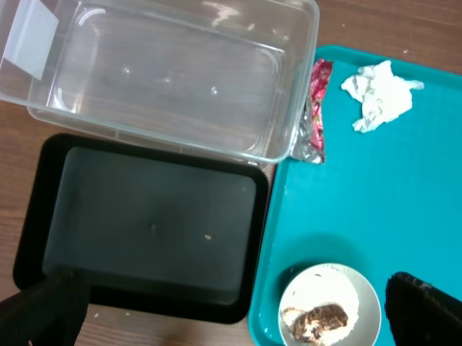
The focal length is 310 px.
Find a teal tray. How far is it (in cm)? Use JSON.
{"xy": [386, 211], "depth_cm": 41.9}
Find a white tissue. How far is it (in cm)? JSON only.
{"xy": [379, 89], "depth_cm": 40.3}
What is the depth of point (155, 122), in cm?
40.7
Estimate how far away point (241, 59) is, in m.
0.421
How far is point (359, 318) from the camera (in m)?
0.387
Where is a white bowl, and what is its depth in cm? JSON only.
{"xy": [309, 293], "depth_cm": 39.0}
